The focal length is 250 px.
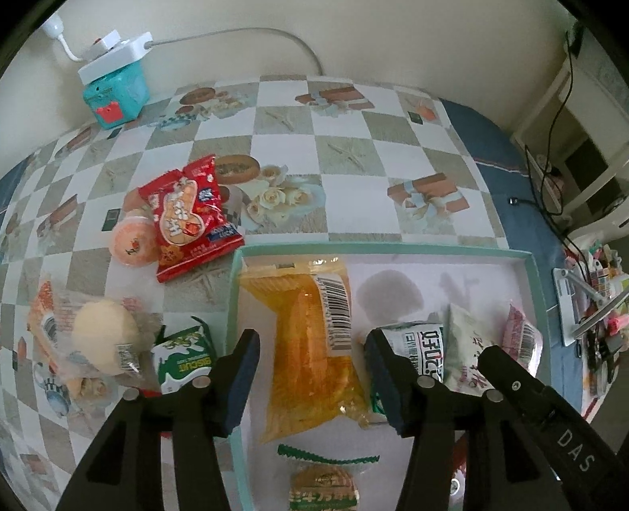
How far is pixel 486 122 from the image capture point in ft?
1.15

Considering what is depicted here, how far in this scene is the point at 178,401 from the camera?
60mm

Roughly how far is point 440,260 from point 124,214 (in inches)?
11.75

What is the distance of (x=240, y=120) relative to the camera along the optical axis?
0.811 feet

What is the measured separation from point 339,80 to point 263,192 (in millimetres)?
239

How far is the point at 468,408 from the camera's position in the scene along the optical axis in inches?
2.36

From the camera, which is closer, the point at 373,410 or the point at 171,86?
the point at 373,410

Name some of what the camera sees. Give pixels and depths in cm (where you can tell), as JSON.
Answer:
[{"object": "red snack pack", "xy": [188, 221], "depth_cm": 15.9}, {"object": "green biscuit pack", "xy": [184, 357], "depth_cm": 12.6}, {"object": "peach jelly cup", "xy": [132, 241], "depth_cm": 15.0}, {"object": "round biscuit pack", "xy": [324, 490]}, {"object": "clear-wrapped bun", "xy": [104, 337]}, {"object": "orange snack pack", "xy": [308, 349], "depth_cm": 11.5}]

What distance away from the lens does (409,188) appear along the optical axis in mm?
231

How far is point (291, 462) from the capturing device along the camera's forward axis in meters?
0.12

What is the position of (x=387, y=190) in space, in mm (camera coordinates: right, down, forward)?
(70, -63, 225)

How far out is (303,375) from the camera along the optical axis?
110 millimetres

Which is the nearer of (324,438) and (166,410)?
(166,410)

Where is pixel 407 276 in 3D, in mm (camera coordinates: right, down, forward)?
(75, 16, 190)

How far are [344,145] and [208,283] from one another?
0.19 metres

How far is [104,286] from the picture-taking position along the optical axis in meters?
0.16

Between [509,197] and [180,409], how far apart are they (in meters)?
0.40
